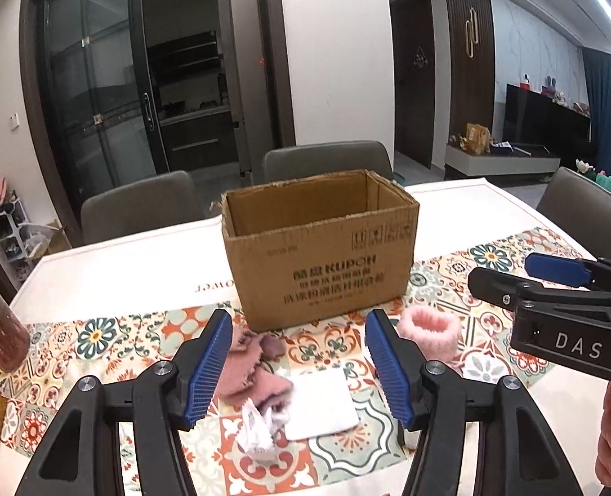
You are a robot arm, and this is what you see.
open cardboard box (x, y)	<320, 249>
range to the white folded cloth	27.2cm.
